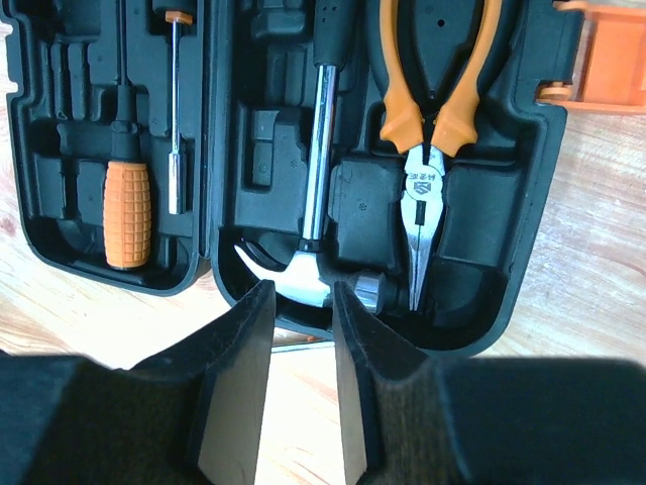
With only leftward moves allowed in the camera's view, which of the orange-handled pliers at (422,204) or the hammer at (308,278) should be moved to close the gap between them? The orange-handled pliers.
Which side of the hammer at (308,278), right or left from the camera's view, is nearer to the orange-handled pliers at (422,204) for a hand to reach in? Right.
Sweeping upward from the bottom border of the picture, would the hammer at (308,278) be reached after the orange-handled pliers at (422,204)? No.
